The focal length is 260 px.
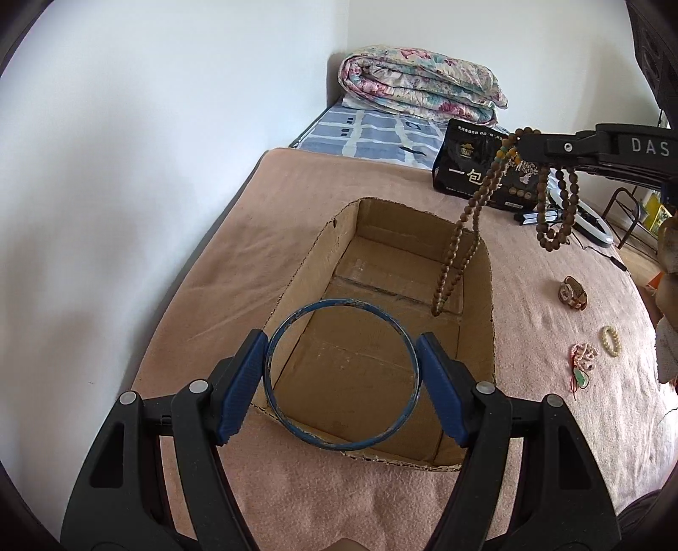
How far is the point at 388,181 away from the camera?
1.552ft

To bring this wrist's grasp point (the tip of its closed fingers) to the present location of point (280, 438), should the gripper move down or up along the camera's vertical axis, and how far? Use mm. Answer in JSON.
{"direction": "down", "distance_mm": 109}

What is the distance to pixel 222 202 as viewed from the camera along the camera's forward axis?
1.247 feet

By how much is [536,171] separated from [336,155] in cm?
42.5

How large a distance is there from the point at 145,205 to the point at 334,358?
0.253 meters

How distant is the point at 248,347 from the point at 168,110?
0.924 ft

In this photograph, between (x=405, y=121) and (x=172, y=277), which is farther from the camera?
(x=405, y=121)

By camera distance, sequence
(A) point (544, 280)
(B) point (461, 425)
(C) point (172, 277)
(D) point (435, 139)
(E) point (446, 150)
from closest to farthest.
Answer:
(B) point (461, 425) < (C) point (172, 277) < (A) point (544, 280) < (E) point (446, 150) < (D) point (435, 139)

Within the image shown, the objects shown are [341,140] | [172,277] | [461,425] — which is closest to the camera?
[461,425]

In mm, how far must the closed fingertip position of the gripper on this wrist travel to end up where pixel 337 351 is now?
114

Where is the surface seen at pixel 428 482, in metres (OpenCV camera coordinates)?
(0.075, 0.183, 0.156)

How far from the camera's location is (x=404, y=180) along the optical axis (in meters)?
0.483

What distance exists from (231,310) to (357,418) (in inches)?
6.60

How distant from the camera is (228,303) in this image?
26.6cm

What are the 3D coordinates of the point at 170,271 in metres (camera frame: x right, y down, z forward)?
(-0.213, 0.005, 0.278)

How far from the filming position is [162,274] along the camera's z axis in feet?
0.862

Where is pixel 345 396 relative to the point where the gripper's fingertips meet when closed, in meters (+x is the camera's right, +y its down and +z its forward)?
(0.005, 0.076, 0.075)

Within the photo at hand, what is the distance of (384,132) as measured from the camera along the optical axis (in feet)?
2.450

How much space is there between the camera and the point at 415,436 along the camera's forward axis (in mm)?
182

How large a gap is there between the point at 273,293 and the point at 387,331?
0.420 feet

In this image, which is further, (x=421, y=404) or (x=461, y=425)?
(x=421, y=404)

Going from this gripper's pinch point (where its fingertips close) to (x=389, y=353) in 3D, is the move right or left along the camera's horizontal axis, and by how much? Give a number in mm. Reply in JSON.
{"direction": "right", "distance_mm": 48}

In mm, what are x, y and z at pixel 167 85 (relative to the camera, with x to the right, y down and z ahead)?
(-191, -200, 187)

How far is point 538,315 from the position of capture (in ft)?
0.916

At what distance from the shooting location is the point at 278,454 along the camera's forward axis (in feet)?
0.560

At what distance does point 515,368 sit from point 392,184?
37.2 cm

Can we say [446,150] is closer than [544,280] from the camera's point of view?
No
